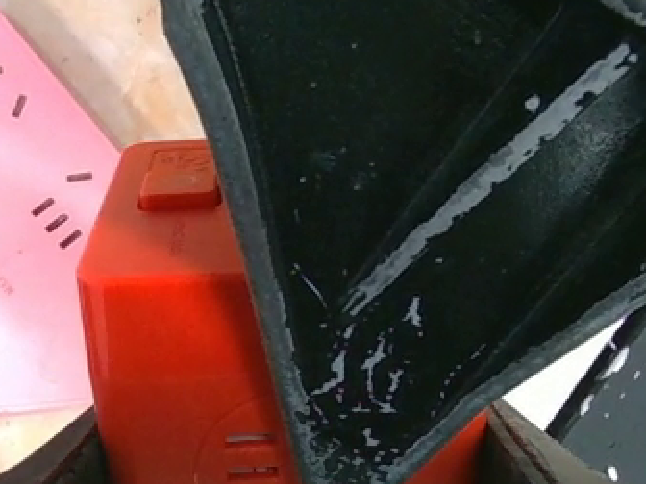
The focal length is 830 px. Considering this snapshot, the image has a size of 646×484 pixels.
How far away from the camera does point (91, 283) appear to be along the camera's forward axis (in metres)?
0.110

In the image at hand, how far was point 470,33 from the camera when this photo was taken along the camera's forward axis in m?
0.086

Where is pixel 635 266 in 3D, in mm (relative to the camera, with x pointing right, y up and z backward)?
(34, -3, -92)

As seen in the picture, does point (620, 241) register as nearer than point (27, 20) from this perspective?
Yes

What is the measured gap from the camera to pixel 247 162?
87mm

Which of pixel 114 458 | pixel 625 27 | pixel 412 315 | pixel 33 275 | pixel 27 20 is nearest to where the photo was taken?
pixel 625 27

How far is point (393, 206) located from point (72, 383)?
17.7cm

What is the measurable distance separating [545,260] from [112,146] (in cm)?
18.8

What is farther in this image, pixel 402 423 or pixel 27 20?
pixel 27 20

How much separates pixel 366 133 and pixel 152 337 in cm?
4.3

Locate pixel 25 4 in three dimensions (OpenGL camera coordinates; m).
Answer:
(-0.101, 0.081, -0.287)

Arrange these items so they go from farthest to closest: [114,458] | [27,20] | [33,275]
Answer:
1. [27,20]
2. [33,275]
3. [114,458]

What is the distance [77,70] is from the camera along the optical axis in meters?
0.287

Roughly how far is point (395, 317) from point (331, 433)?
0.019 meters

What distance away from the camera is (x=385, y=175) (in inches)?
3.66

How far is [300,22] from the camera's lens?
0.279ft

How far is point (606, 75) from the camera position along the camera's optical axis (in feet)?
0.273

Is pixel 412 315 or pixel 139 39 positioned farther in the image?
pixel 139 39

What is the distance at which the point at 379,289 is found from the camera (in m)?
0.098

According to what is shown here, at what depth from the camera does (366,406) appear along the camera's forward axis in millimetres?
105

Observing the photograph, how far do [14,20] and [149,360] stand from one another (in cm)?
21.2

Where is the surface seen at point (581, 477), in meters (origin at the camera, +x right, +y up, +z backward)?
(0.033, -0.030, -0.103)
